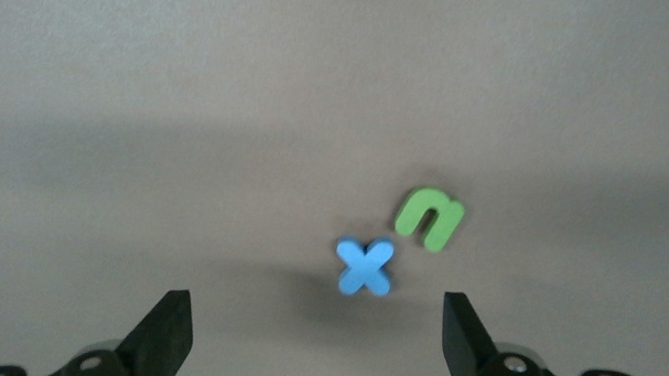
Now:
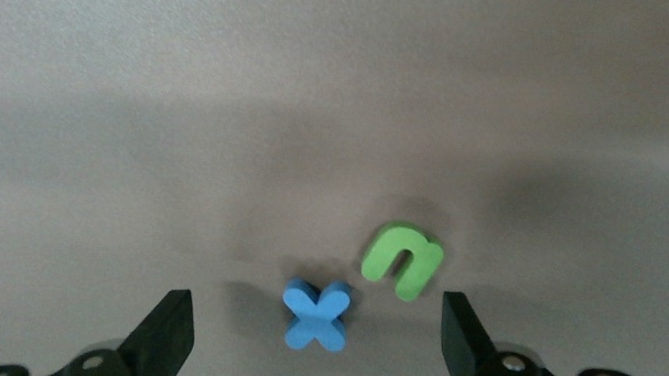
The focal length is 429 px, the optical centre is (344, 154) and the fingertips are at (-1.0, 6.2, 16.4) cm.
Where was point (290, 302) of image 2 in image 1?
[342, 254]
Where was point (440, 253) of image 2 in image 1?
[461, 210]
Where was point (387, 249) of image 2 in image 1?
[416, 208]
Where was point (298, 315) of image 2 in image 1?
[349, 265]
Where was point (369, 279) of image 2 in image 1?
[402, 234]
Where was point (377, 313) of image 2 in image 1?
[412, 262]
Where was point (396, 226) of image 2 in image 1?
[423, 189]
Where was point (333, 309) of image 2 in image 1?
[379, 258]
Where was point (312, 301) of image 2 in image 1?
[361, 252]
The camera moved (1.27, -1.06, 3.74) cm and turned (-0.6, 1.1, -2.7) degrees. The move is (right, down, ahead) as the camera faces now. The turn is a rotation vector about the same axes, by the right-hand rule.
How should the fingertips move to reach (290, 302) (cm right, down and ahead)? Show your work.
In image 1: (342, 254)
Lens distortion: small
With the camera's turn undone = (342, 254) rotated by (0.6, -1.1, 2.7) degrees = (329, 249)
Shift in y = 249 - 302 = -53 px
Pixels from centre = 249 - 154 = 95 px
Depth = (focal length * move down - pixels from centre * move ahead) / shift = (429 * (-1.06) - 95 * 3.74) / (-53) = (-454.74 - 355.3) / (-53) = -810.04 / (-53) = 15.3 cm
Right of the camera = (x - centre x) * depth / focal length = (290 - 344) * 15.3 / 429 = -1.9 cm
Down from the camera = (y - centre y) * depth / focal length = (302 - 154) * 15.3 / 429 = 5.3 cm
Offset = (right, down, depth) - fingertips = (-1.9, 5.3, 15.3) - (-1.0, 6.2, 16.4) = (-0.9, -0.9, -1.1) cm
Between the fingers? maybe
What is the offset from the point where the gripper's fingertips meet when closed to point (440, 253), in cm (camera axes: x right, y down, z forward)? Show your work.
In image 1: (461, 210)
Lens distortion: small
With the camera's turn undone = (461, 210) rotated by (0.6, -1.1, 2.7) degrees = (449, 210)
Shift in y = 210 - 253 = -43 px
Pixels from centre = 210 - 154 = 56 px
Depth = (focal length * move down - pixels from centre * move ahead) / shift = (429 * (-1.06) - 56 * 3.74) / (-43) = (-454.74 - 209.44) / (-43) = -664.18 / (-43) = 15.4 cm
Right of the camera = (x - centre x) * depth / focal length = (440 - 344) * 15.4 / 429 = 3.4 cm
Down from the camera = (y - centre y) * depth / focal length = (253 - 154) * 15.4 / 429 = 3.6 cm
Offset = (right, down, depth) - fingertips = (3.4, 3.6, 15.4) - (-1.0, 6.2, 16.4) = (4.4, -2.6, -1.0) cm
Between the fingers? no
